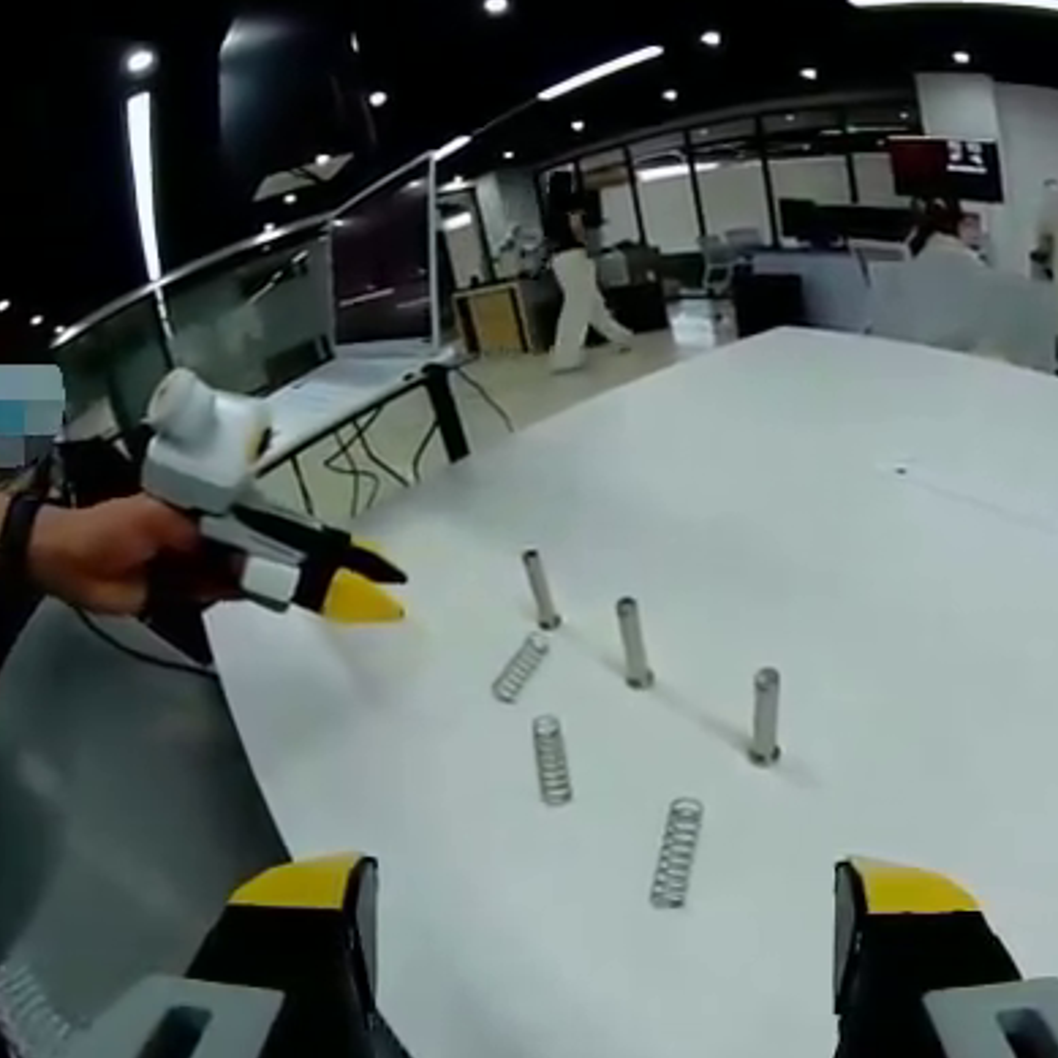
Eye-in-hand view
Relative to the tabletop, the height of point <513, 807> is 0.0 centimeters.
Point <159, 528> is 17.3 centimeters above the tabletop.
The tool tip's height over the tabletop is 11.8 centimeters.
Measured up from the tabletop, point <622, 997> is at 0.0 centimeters.
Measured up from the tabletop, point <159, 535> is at 17.0 centimeters.
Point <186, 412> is 22.5 centimeters above the tabletop.
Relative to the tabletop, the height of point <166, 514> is 17.7 centimeters.
